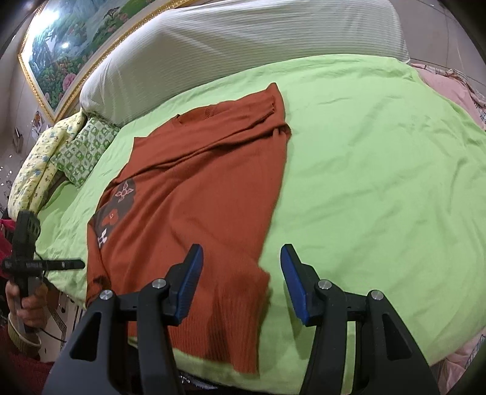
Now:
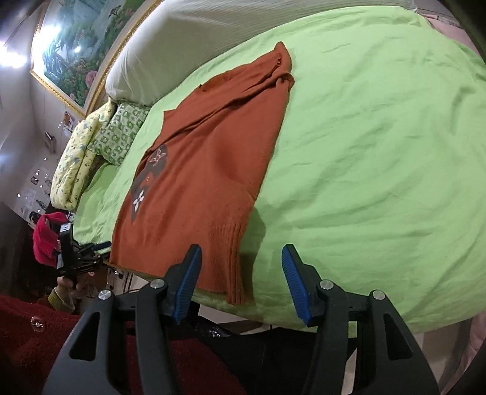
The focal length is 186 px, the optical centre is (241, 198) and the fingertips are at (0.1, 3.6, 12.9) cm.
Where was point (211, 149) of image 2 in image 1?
[190, 198]
